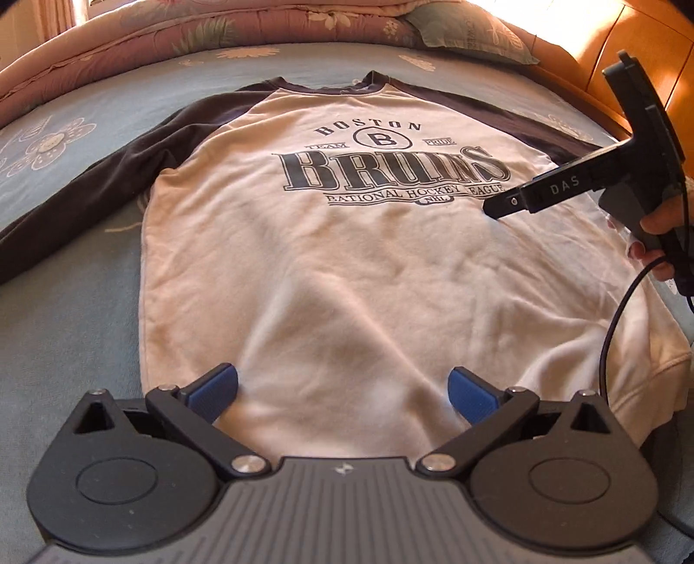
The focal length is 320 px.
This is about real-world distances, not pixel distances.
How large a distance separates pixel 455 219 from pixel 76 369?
10.80 inches

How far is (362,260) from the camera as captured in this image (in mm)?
196

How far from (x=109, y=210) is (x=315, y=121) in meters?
0.234

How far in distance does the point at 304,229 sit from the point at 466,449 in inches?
6.58

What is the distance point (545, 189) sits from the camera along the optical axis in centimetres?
17.0

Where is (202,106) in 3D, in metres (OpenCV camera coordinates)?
(-0.156, -0.206, 0.289)

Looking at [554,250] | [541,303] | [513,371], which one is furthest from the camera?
[554,250]

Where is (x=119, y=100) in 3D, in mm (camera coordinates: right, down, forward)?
(-391, -336, 388)

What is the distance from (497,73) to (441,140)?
2.218ft

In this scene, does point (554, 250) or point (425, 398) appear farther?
point (554, 250)

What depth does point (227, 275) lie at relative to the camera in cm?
17.9

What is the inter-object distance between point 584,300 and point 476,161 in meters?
0.179

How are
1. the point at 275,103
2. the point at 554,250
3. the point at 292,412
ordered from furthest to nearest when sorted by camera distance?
the point at 275,103 → the point at 554,250 → the point at 292,412

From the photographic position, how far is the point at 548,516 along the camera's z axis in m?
0.039

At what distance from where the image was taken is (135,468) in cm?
5.2

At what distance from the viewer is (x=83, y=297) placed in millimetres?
162

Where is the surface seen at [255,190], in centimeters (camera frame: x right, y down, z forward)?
(-6.5, -7.5, 22.4)

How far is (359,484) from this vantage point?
0.057 meters

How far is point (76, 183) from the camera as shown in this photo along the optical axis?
0.589 feet

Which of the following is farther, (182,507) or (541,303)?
(541,303)

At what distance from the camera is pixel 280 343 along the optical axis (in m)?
0.157

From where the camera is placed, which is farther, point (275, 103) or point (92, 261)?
point (275, 103)

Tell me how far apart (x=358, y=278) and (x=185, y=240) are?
11.4 cm
